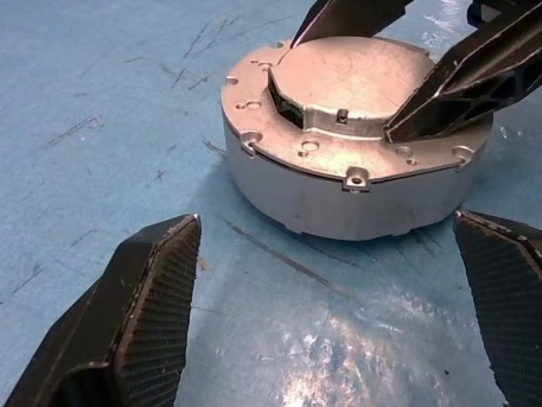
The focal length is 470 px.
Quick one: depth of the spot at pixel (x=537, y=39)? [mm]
122
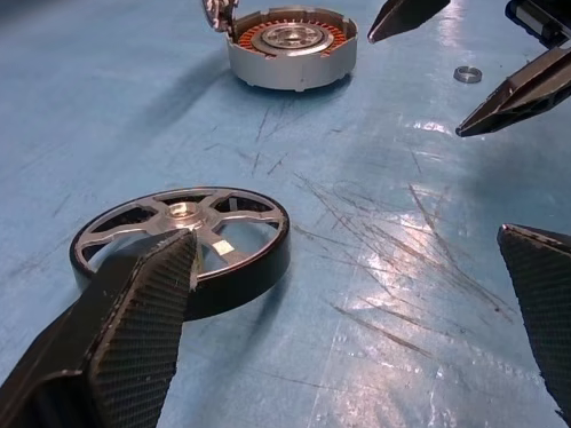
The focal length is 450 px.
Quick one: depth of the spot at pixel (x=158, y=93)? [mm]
319
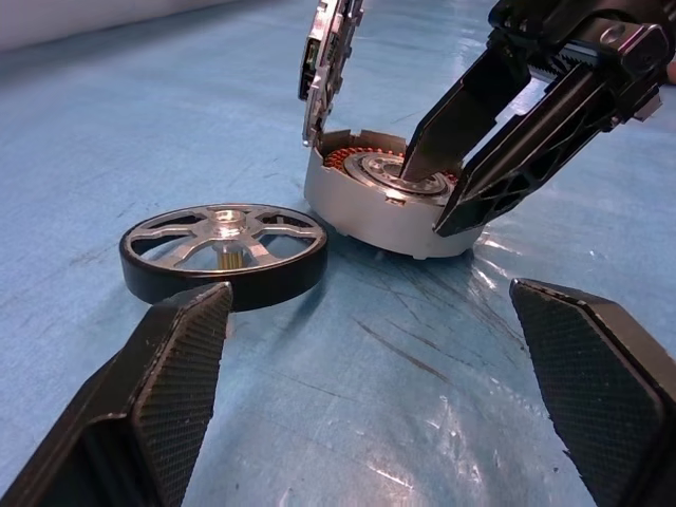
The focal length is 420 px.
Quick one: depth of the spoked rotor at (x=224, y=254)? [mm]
171
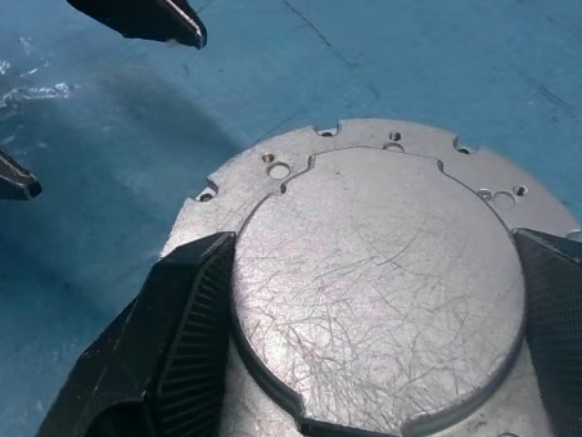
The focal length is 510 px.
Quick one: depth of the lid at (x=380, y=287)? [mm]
93
